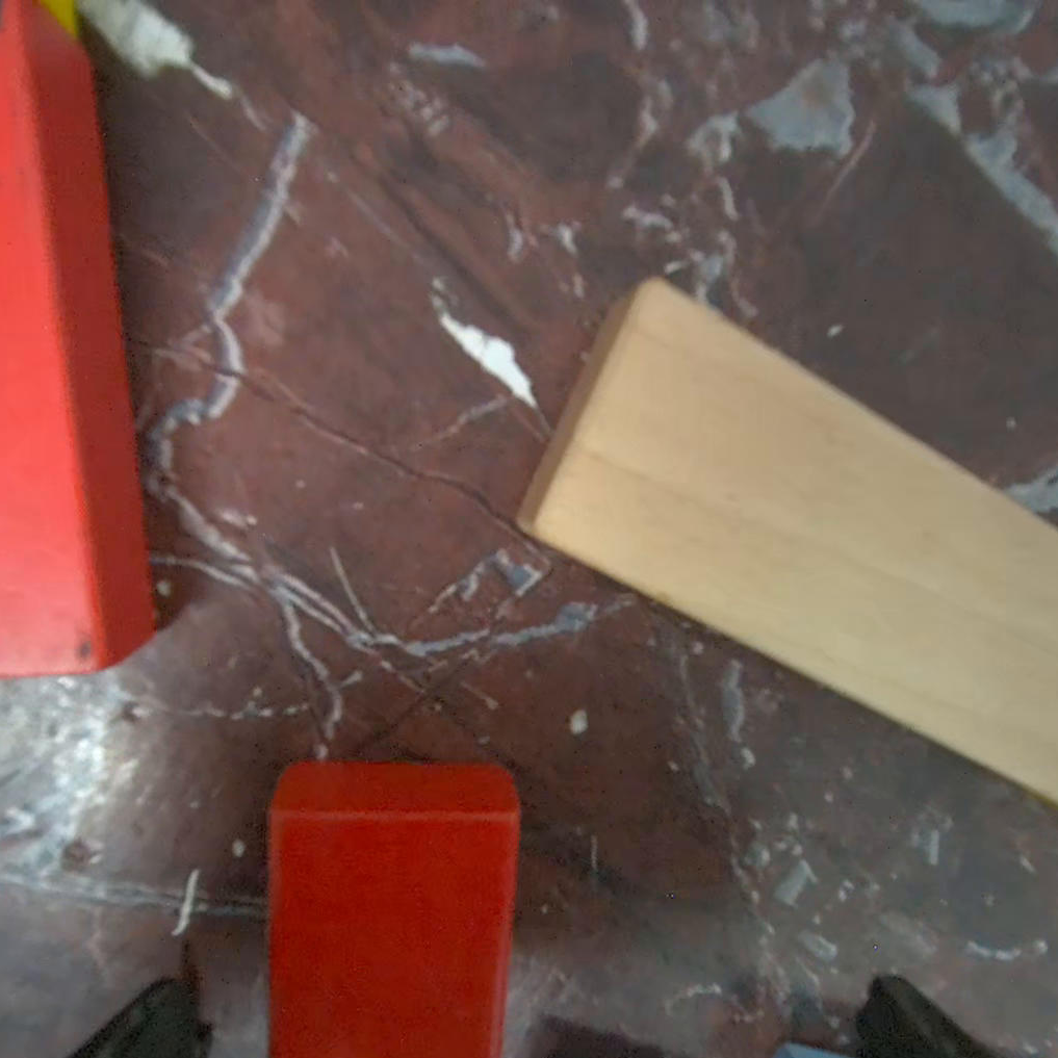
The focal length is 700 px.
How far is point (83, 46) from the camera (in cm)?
7.6
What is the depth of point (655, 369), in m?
0.078
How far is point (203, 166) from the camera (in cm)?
8.0
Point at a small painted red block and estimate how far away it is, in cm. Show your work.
Location: (390, 839)
Endpoints: (271, 1005), (504, 1006)
Apparent size = √((504 − 271)² + (1006 − 1005)²) = 233 px
Actual size ≈ 2.9 cm
Depth = focal length × actual size / apparent size = 700 × 2.9 / 233 = 8.7 cm
